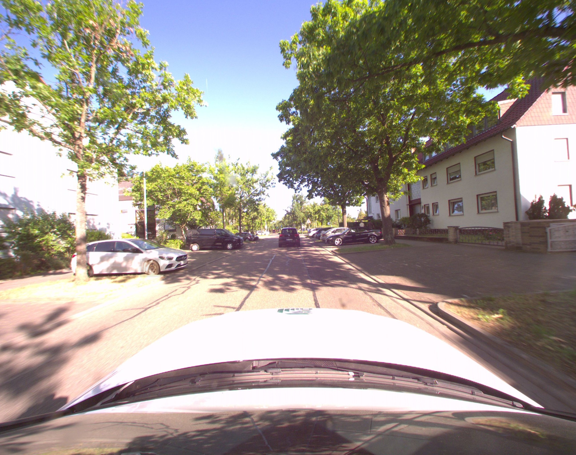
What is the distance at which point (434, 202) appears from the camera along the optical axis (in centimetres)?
2080

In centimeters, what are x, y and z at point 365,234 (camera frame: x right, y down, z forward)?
(586, 62, 1710)

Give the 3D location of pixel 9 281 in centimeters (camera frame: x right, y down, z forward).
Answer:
(-1088, 210, 830)

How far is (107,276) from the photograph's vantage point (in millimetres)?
8544

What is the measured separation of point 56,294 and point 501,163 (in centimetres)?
2268

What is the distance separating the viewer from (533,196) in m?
12.9

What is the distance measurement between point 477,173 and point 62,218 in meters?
26.6

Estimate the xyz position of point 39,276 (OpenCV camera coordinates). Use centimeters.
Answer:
(-1086, 212, 927)

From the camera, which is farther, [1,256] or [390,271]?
[1,256]

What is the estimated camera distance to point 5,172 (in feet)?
35.2

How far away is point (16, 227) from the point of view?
34.0 feet

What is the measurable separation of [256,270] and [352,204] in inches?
679

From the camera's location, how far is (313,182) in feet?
73.3

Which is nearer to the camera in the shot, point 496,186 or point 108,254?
point 108,254

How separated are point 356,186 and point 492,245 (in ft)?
26.9

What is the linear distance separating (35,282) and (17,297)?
2.47 meters

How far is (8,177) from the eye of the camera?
424 inches

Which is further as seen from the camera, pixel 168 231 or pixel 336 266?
pixel 168 231

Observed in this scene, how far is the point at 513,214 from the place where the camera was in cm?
1349

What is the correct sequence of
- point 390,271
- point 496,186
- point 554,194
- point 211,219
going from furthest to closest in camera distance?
point 211,219 > point 496,186 > point 554,194 > point 390,271

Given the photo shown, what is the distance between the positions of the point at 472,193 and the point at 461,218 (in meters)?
2.28

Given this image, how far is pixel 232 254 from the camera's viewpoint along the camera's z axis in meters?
15.9

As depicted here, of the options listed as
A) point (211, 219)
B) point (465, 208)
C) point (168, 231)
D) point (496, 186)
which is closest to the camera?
point (496, 186)
